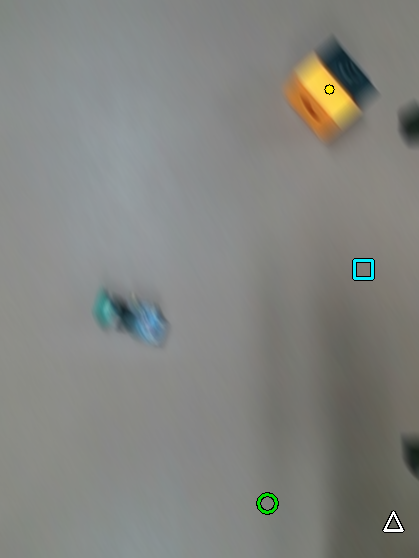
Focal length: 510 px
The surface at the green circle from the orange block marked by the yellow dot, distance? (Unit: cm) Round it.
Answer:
53
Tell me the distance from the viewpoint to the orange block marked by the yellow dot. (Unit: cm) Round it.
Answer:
57
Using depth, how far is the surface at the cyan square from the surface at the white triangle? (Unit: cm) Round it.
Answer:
34
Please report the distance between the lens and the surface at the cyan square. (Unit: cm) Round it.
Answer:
66
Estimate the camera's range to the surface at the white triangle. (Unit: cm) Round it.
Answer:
68
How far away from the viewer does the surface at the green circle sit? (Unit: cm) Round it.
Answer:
67
